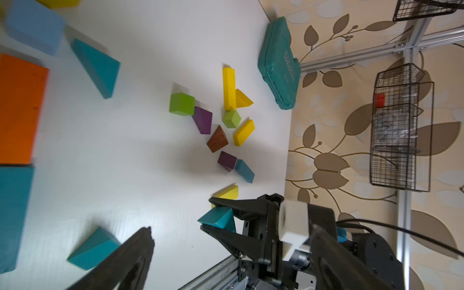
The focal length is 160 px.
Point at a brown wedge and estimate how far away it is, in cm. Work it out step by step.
Position in the image: (217, 139)
Edges: (206, 144), (224, 134)
Apparent span = √((224 - 206)² + (144 - 134)²) = 21 px
True span ≈ 4.4 cm
Distance from the camera = focal length · true span / apparent span = 160 · 4.4 / 21 = 33.5 cm
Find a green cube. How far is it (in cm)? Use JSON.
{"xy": [181, 104], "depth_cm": 26.0}
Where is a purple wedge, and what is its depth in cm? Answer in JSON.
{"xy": [203, 120], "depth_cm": 30.3}
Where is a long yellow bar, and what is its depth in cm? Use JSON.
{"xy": [229, 88], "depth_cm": 37.7}
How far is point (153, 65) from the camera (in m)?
0.25
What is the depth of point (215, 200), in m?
0.21
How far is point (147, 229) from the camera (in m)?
0.09
